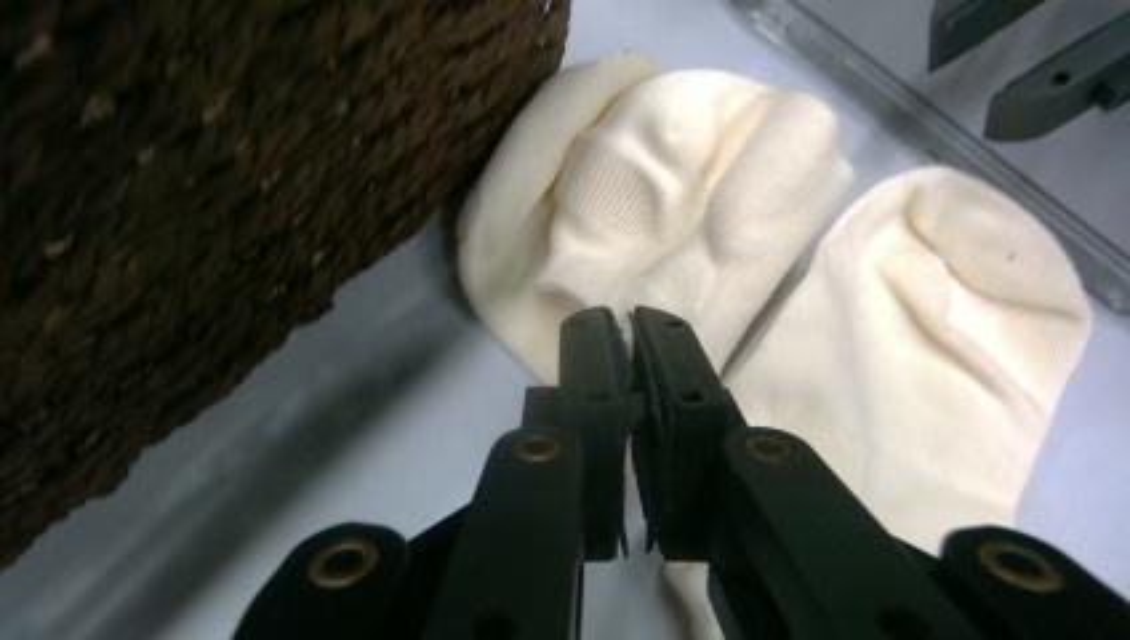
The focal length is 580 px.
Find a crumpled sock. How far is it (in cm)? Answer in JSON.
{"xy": [667, 188], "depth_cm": 10.5}
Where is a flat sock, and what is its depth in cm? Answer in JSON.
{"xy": [934, 348], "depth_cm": 13.1}
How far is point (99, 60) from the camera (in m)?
0.06
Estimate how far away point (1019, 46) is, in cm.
19.2
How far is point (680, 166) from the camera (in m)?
0.11
